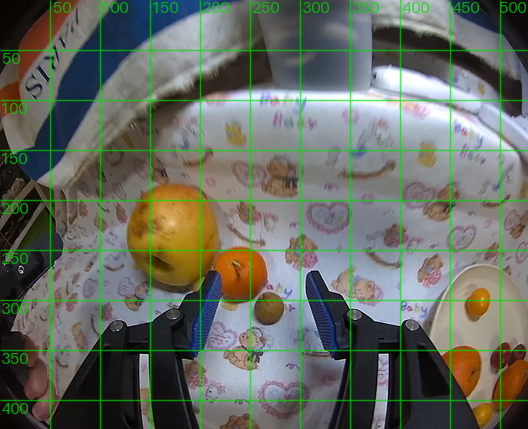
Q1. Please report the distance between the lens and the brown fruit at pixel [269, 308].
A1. It's roughly 14.2cm from the lens.

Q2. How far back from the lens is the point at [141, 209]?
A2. Approximately 14.1cm.

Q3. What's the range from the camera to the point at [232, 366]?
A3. 12.7cm.

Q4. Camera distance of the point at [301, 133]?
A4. Roughly 11.7cm.

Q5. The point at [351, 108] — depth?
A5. Depth: 9.8cm.

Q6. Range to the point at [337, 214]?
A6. The point at [337, 214] sits about 15.2cm away.

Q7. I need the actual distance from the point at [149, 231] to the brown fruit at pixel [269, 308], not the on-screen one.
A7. Looks like 10.6cm.

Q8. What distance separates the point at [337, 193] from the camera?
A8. 14.1cm.

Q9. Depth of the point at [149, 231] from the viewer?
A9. 13.3cm.

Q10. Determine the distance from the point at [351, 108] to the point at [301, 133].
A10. Roughly 3.6cm in a straight line.

